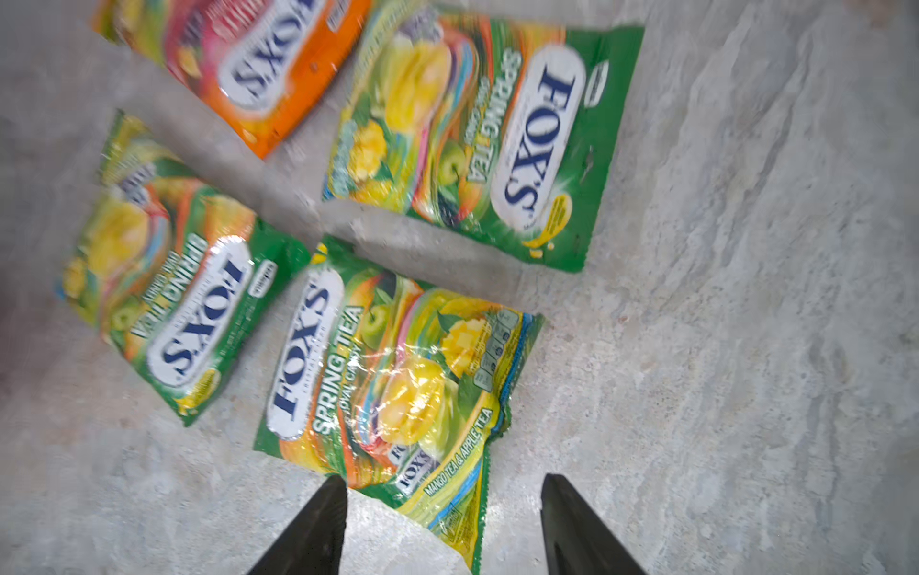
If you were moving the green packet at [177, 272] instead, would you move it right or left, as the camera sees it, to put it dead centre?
right
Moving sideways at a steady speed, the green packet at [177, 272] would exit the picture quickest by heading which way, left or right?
left
